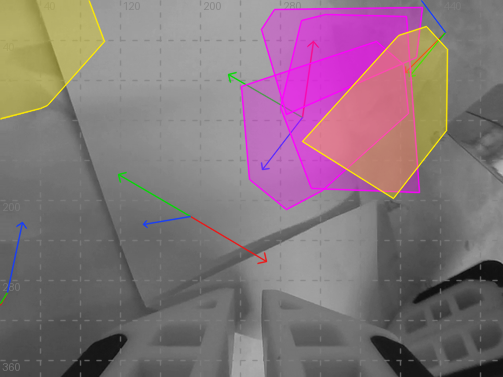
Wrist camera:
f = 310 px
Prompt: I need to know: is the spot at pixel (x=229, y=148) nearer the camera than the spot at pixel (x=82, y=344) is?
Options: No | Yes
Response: No

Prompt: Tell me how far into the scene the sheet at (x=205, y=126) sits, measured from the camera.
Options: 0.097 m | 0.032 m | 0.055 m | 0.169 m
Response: 0.097 m

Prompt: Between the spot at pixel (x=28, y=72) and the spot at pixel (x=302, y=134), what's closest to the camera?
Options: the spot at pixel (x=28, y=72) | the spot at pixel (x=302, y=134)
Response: the spot at pixel (x=28, y=72)

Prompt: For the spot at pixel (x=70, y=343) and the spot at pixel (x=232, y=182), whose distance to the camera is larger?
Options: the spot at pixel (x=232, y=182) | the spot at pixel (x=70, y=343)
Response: the spot at pixel (x=232, y=182)

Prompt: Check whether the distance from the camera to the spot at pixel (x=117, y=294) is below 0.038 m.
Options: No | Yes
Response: No

